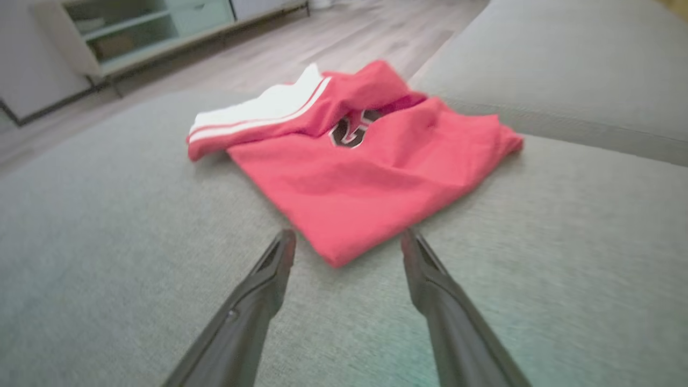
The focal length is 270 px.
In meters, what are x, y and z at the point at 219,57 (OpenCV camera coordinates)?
(-0.899, -1.134, 1.861)

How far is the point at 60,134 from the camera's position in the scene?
125.7cm

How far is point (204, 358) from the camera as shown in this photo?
2.43 inches

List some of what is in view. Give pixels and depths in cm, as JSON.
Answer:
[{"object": "garment", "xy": [366, 187], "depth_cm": 18.7}]

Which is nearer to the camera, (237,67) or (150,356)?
(150,356)

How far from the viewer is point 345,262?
0.504ft

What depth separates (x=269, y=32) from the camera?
2218 mm

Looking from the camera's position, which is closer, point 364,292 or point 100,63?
point 364,292

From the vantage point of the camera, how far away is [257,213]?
0.20m

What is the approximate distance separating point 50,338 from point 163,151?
0.20 metres

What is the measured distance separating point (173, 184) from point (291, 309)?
180 millimetres

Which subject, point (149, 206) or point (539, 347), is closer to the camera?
point (539, 347)

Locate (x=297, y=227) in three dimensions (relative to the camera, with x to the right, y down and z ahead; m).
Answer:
(-0.030, 0.007, 0.171)

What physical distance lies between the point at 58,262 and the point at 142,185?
89 millimetres

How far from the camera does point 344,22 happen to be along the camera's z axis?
221.4 cm

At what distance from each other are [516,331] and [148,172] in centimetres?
33.0

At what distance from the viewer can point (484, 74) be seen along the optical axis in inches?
16.86

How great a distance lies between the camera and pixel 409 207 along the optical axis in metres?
0.17
